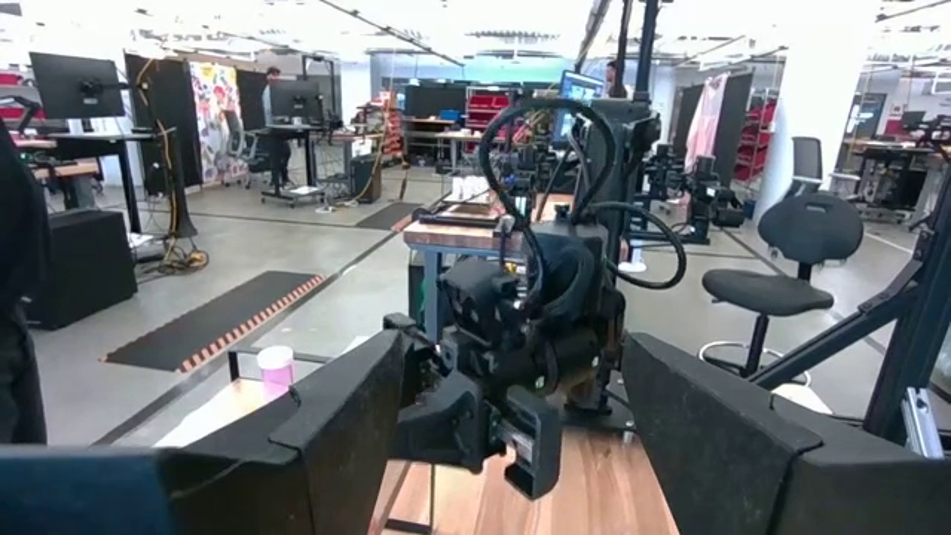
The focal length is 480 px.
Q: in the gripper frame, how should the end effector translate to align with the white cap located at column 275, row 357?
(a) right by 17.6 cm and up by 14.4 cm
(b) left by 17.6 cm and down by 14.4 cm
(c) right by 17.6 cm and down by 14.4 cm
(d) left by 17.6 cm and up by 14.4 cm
(b) left by 17.6 cm and down by 14.4 cm
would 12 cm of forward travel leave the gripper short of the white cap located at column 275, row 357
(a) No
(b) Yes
(b) Yes
